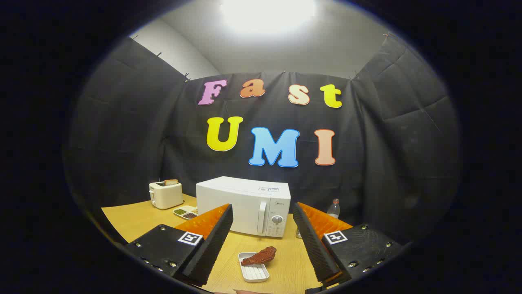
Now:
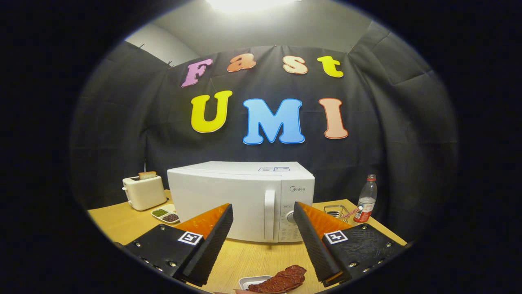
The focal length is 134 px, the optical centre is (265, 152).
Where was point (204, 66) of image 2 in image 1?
[219, 86]
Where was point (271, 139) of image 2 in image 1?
[271, 163]
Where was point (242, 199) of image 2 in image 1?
[244, 206]
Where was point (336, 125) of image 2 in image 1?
[326, 153]
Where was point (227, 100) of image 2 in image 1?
[238, 125]
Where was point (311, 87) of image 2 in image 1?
[310, 118]
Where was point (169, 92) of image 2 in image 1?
[187, 106]
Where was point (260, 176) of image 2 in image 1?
[258, 194]
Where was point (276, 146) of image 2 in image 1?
[274, 168]
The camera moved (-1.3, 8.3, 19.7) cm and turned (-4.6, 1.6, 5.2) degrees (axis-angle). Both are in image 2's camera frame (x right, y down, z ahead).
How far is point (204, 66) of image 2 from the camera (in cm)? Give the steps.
Same point in image 1: (219, 86)
Lens distortion: too large to triangulate
Depth by eye ~ 82.2 cm
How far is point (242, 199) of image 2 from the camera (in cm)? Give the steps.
Same point in image 1: (244, 206)
Lens distortion: too large to triangulate
Depth by eye ~ 27.1 cm
